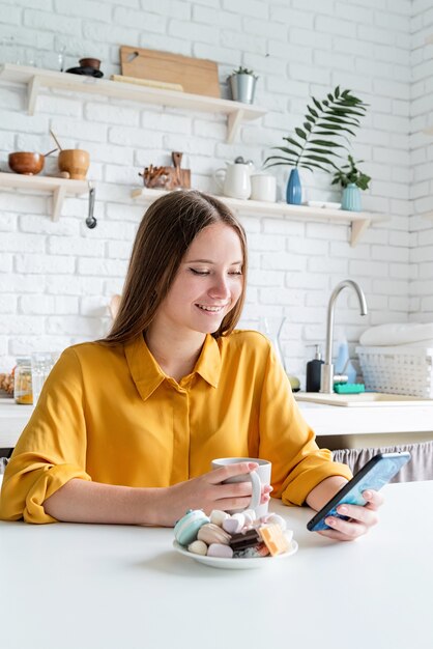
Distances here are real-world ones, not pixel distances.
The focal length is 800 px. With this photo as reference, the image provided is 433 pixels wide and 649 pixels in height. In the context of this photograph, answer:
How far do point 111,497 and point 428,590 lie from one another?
513mm

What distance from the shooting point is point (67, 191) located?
3.15m

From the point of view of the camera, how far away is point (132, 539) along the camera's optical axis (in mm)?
1149

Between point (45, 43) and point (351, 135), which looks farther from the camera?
point (351, 135)

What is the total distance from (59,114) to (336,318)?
5.03 feet

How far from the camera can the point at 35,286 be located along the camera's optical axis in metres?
3.13

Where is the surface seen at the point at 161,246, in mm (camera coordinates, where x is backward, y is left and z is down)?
(-1543, 107, -150)

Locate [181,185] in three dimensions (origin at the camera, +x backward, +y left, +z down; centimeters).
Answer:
(-335, 14, -58)

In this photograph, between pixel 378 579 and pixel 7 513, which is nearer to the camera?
pixel 378 579

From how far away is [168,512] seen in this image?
1.20m

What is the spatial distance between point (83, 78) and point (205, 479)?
2283 millimetres

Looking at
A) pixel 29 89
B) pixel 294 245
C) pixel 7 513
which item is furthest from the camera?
pixel 294 245

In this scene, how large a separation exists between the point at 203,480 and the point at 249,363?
1.71ft

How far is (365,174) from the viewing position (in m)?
3.76

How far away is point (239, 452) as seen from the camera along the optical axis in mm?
1582

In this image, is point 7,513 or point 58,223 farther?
point 58,223

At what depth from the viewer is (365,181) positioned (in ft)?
12.0

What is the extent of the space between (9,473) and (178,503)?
0.32 meters

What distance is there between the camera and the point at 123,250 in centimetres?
329

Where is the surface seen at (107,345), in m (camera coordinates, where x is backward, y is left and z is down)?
(-1.58, 0.21, 0.04)

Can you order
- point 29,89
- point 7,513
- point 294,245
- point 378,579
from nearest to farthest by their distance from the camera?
point 378,579
point 7,513
point 29,89
point 294,245

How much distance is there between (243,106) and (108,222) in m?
0.75

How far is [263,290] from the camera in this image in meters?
3.55
